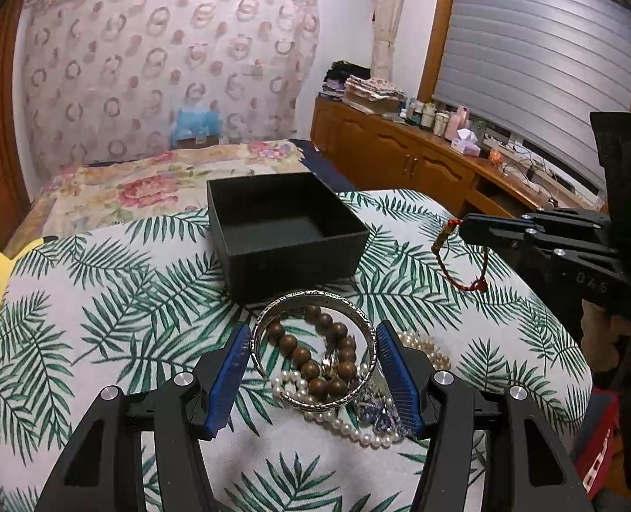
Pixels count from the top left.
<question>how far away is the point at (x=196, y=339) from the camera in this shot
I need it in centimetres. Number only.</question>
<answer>18.8</answer>
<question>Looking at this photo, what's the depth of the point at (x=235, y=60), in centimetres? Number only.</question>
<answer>150.1</answer>
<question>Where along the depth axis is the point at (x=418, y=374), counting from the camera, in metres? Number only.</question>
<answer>0.078</answer>
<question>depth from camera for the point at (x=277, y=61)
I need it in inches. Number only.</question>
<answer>63.6</answer>
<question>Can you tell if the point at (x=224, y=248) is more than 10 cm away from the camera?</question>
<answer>Yes.</answer>
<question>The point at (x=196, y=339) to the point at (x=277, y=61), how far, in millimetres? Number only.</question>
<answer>2105</answer>
